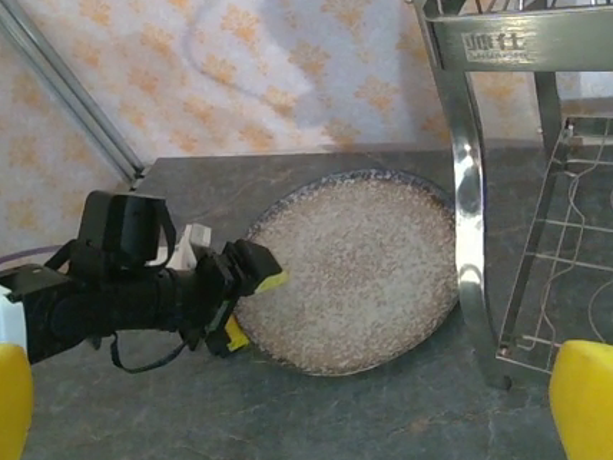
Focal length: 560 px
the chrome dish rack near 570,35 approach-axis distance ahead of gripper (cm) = 16
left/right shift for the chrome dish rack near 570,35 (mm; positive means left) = -114
